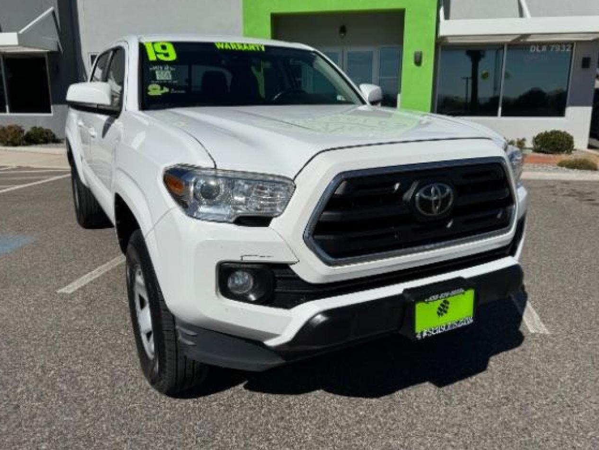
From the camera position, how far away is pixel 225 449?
2321mm

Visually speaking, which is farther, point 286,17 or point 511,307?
point 286,17

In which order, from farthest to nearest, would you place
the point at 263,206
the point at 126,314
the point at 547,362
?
the point at 126,314, the point at 547,362, the point at 263,206

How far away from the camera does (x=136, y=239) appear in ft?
8.47

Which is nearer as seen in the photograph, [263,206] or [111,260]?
[263,206]

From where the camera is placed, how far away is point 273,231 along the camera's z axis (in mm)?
2032

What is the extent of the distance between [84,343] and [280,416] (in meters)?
1.41

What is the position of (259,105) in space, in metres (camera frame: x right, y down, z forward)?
(-0.26, -0.78, 3.49)

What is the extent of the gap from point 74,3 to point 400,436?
15332 mm

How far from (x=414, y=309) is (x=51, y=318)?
8.39 ft

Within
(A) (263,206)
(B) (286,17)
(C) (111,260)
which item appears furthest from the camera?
(B) (286,17)

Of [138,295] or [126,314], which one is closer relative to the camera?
[138,295]

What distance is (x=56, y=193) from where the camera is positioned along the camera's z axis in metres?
8.09

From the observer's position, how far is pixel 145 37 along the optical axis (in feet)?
12.3

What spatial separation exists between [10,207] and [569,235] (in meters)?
6.86

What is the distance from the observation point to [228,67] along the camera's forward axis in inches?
145

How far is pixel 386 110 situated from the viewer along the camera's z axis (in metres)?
3.45

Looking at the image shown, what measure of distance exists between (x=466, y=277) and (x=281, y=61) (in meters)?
2.31

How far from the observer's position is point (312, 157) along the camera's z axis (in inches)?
82.4

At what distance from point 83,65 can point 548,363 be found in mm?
14880

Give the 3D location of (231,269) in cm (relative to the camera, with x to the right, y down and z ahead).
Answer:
(-26, 17, 205)

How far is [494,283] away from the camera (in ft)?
8.20

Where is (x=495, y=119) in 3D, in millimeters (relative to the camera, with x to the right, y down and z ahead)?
(4932, -2645, 13378)
